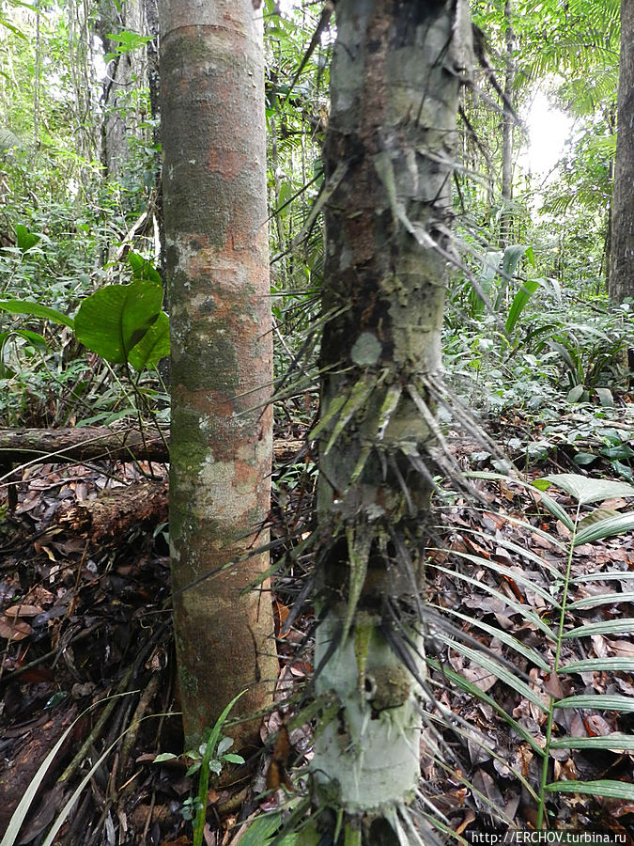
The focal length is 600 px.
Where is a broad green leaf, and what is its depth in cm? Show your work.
Location: (118, 319)
Edge pixels: (85, 345), (159, 285)
Span in the image = √((159 − 85)² + (345 − 285)²) = 95 px
Physical span ≈ 19.0 cm
Distance = focal length × physical span ÷ span in the image = 600 × 19.0 ÷ 95 = 120.0 cm
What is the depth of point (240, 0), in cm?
103.7
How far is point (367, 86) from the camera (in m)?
0.546
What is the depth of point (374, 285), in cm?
56.8
